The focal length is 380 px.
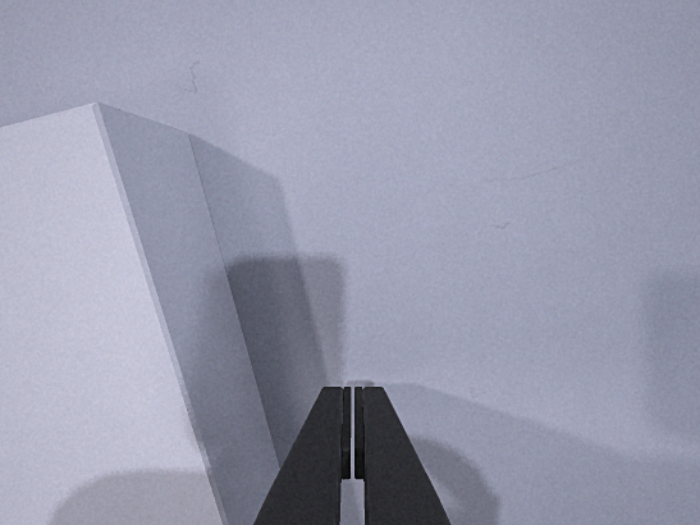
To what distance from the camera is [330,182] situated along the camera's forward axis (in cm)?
10.0

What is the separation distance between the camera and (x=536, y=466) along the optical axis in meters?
0.109

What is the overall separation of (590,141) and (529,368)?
6.1 centimetres

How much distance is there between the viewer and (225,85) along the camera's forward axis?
0.098 metres

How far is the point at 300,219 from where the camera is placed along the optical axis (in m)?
0.102

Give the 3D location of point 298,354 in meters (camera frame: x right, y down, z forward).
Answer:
(-0.015, 0.027, 0.109)

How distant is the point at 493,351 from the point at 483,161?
0.052 m

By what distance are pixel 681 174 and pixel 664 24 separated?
1.38 inches

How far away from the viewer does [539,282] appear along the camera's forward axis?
10.0cm

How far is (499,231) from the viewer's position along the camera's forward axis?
0.323 feet

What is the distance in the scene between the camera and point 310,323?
10.7 centimetres

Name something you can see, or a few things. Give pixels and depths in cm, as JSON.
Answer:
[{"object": "box", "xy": [92, 359], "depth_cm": 7.7}]

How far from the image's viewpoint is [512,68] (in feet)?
0.301

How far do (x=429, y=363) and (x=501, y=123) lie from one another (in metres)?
0.066

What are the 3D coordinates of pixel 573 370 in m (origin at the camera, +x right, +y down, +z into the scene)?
(0.062, 0.030, 0.103)
